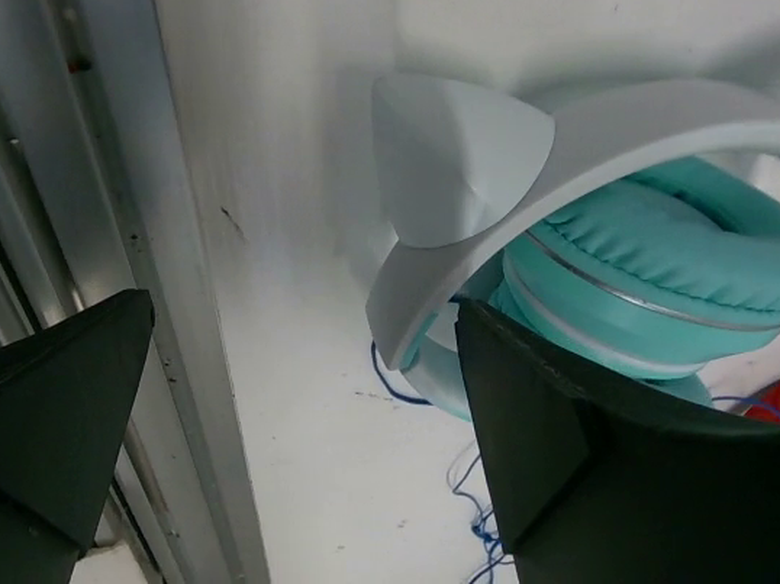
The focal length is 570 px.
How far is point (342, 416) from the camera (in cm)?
26.7
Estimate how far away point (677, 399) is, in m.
0.08
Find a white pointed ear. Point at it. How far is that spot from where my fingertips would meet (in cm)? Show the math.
Where the fingertips would meet: at (300, 305), depth ≈ 14.9 cm
White pointed ear: at (463, 148), depth ≈ 14.0 cm
Forward = object depth - fingertip depth = 14.0 - 14.9 = -0.9 cm
Right of the fingertips ≈ 4.0 cm
Down from the fingertips ≈ -3.9 cm
Distance = √(forward² + right² + down²) = √((-0.9)² + 4.0² + (-3.9)²) = 5.7 cm
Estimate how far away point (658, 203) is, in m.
0.15
